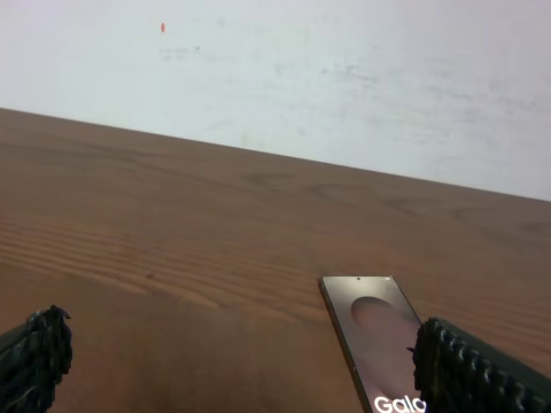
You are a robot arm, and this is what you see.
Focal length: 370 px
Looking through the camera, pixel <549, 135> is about 59.0 centimetres away.
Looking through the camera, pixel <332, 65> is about 55.5 centimetres away.
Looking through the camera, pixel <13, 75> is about 58.6 centimetres away.
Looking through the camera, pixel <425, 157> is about 61.7 centimetres away.
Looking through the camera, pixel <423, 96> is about 57.1 centimetres away.
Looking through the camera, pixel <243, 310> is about 32.4 centimetres away.
